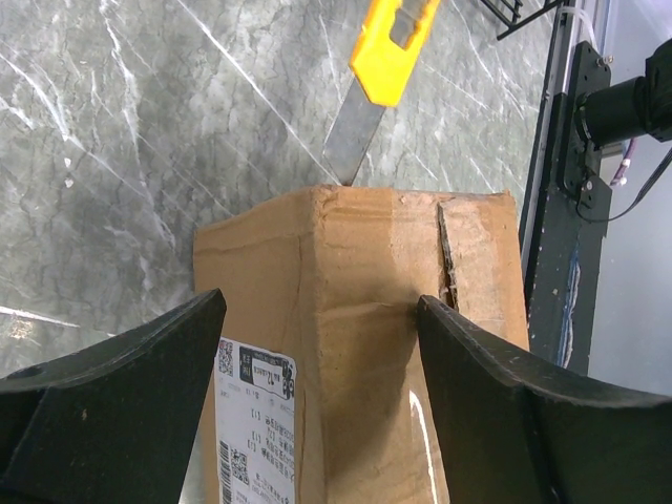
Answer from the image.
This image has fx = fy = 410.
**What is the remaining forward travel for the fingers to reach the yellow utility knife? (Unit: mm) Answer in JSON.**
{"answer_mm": 50}

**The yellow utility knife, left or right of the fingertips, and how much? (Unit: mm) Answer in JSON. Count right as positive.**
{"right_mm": 24}

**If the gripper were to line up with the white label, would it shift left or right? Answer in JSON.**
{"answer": "left"}

